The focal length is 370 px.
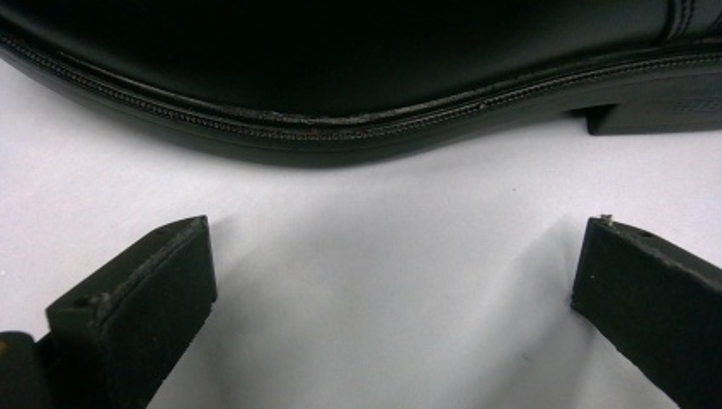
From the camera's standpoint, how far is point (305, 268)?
0.355ft

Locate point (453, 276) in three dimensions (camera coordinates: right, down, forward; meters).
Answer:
(0.027, 0.021, 0.106)

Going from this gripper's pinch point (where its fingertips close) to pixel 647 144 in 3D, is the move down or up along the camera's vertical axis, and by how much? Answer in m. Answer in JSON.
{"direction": "up", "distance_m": 0.028}

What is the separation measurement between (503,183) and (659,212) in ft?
0.159

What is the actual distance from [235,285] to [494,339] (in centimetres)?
7.4

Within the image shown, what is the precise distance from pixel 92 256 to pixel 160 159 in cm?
3.6

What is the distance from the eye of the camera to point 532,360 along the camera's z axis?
0.098 meters

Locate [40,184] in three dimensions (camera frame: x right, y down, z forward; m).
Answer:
(-0.106, -0.007, 0.121)

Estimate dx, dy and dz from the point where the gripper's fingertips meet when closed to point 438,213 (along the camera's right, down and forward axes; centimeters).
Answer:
(1.4, -0.5, 0.1)

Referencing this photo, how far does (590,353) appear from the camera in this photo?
0.091 meters

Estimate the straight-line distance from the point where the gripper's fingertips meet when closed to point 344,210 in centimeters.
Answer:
1.6

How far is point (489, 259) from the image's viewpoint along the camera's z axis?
108mm

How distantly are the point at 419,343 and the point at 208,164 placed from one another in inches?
3.45

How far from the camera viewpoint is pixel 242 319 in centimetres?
10.2

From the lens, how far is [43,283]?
108mm

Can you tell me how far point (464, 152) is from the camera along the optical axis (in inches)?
4.88

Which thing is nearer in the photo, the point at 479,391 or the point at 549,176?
the point at 479,391

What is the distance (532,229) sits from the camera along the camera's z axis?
4.41 inches

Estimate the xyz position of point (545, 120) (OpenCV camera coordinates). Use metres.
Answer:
(0.065, -0.030, 0.129)

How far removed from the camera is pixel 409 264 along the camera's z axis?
10.8 cm

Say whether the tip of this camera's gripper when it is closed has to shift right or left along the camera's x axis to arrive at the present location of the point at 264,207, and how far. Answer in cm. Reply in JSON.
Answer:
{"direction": "left", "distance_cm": 4.0}

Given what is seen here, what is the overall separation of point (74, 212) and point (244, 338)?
0.071m
